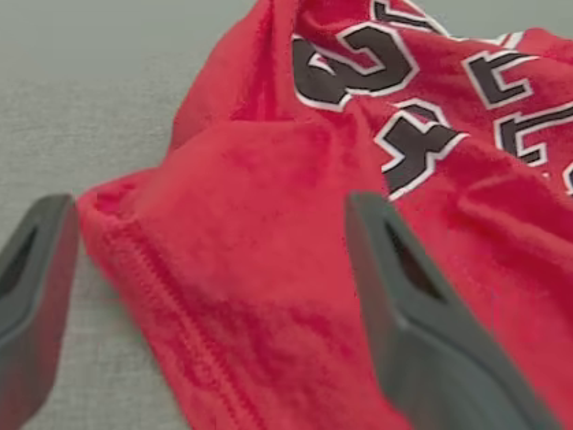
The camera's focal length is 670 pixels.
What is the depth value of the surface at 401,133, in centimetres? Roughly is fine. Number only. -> 30
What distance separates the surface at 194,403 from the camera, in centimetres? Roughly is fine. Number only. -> 21
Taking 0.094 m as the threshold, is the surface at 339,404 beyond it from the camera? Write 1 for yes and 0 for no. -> 1
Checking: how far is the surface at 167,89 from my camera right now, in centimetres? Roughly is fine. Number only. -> 35
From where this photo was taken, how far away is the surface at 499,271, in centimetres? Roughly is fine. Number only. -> 26
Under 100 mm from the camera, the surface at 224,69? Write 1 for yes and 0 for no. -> 0
